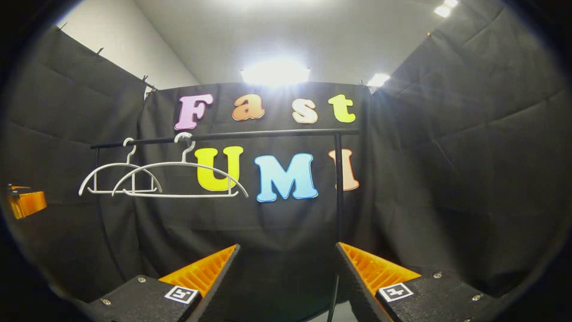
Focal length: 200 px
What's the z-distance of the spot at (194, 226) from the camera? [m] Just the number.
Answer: 0.982
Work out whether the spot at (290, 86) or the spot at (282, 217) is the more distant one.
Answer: spot at (290, 86)
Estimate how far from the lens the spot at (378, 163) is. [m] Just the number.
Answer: 1.121
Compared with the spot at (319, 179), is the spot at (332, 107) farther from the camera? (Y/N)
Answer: Y
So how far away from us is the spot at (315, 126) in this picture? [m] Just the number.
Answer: 1.268
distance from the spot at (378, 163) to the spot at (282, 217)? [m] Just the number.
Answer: 0.699
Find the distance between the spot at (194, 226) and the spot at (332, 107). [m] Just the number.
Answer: 1.293
